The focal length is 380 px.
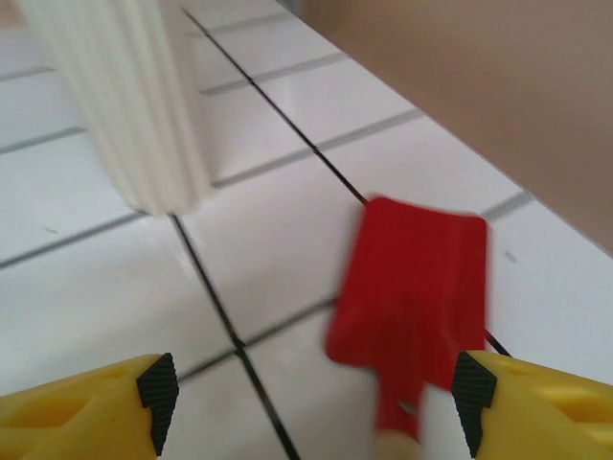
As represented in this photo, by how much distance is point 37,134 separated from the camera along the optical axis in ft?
0.849

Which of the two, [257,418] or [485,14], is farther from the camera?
[485,14]

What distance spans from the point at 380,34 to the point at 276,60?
106 mm

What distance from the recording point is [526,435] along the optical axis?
0.064 m

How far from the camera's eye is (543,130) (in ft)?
0.840

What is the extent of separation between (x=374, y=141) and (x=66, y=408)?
0.232m

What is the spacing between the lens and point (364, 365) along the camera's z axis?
15.9 centimetres

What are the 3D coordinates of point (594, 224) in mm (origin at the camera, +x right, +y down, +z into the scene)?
(187, -6, 243)

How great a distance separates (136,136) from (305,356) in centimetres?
12.4

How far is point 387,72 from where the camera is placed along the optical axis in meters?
0.362

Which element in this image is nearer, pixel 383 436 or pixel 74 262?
pixel 383 436

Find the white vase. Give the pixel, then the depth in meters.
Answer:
(124, 97), 0.156 meters

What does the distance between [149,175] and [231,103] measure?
0.400ft

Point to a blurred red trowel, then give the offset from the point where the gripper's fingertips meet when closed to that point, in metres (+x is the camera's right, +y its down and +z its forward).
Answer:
(411, 287), offset (0.046, -0.010, 0.081)

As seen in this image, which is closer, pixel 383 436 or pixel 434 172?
pixel 383 436

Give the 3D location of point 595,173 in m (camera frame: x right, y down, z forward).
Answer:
(0.183, -0.038, 0.237)

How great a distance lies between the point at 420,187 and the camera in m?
0.232

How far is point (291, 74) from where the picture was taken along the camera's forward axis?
0.317m

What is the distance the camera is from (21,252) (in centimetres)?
19.6
